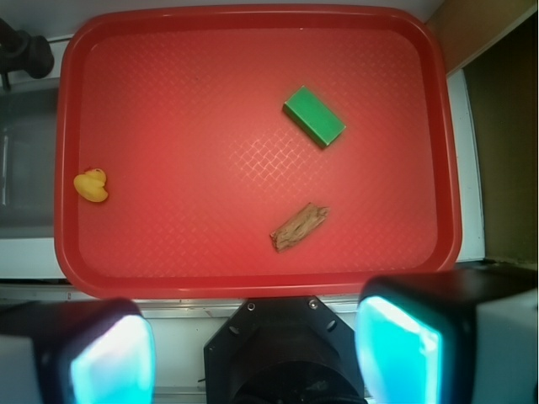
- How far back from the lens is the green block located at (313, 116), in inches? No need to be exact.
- About 10 inches from the camera.
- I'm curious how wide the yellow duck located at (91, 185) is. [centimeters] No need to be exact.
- Probably around 3 centimeters.
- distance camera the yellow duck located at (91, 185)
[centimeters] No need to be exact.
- It's about 26 centimeters away.
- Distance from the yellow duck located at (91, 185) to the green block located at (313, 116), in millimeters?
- Approximately 220 millimeters.
